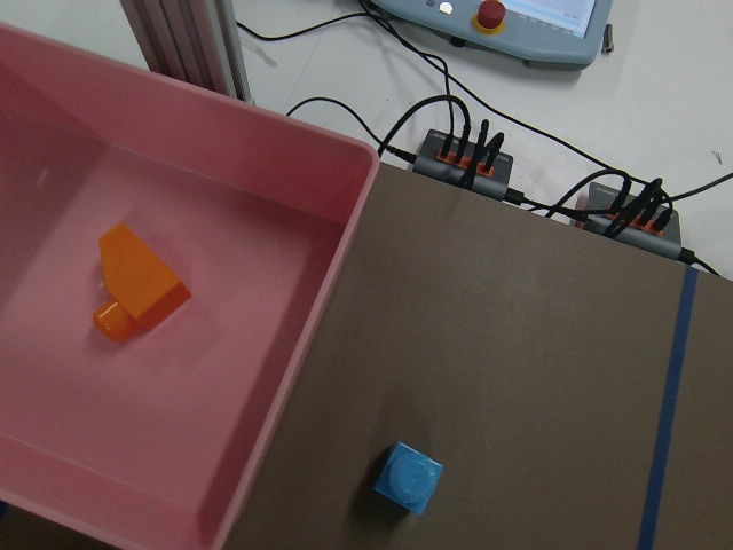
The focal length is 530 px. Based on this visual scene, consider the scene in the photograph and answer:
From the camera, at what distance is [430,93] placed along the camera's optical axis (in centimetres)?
59.0

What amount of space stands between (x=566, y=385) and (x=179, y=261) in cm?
29.3

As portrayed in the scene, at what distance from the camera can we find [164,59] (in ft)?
1.178

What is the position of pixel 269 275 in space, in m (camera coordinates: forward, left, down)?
(0.388, 0.072, 0.002)

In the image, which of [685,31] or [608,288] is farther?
[685,31]

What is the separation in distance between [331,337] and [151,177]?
7.42 inches

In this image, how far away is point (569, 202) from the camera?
21.72 inches

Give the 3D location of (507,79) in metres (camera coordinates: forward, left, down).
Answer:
(0.604, -0.160, -0.221)

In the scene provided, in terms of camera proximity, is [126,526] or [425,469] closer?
[126,526]

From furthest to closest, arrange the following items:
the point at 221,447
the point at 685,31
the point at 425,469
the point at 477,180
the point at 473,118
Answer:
the point at 685,31, the point at 473,118, the point at 477,180, the point at 221,447, the point at 425,469

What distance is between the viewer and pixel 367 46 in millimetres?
608

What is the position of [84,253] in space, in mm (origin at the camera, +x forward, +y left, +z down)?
(384, 206, -14)

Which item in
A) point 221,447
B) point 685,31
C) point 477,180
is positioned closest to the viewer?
point 221,447

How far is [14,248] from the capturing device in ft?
1.252

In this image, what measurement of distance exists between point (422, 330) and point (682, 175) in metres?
0.387

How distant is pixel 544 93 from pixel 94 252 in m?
0.492

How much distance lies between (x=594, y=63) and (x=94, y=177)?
551mm

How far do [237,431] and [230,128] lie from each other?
0.198 meters

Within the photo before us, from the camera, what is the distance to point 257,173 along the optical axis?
384 mm

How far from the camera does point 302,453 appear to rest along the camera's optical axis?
1.146ft

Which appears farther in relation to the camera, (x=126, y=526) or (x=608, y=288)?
(x=608, y=288)

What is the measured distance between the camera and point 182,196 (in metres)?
0.406

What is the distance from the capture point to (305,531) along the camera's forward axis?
0.334m
